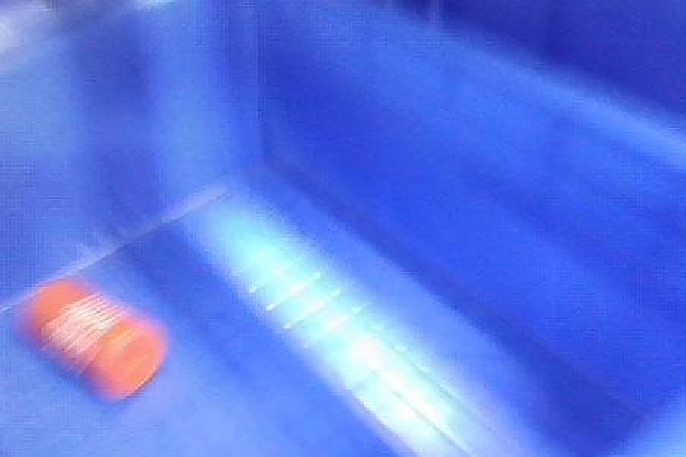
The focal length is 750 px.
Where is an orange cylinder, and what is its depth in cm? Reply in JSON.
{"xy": [91, 339], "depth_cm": 46.9}
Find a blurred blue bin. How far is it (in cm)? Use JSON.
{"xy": [489, 204], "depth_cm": 42.5}
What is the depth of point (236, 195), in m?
0.583
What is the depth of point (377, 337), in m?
0.477
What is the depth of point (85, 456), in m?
0.449
